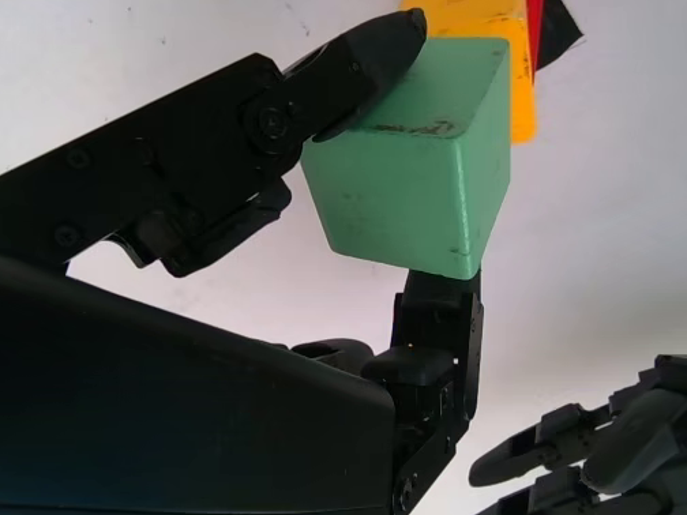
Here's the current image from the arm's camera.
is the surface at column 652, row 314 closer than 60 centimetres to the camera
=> yep
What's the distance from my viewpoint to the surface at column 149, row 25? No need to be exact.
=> approximately 31 centimetres
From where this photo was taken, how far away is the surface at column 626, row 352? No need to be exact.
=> approximately 37 centimetres
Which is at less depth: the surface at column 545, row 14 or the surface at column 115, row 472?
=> the surface at column 115, row 472
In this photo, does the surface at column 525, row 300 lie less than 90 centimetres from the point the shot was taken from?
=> yep
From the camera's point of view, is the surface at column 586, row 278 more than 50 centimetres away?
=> nope
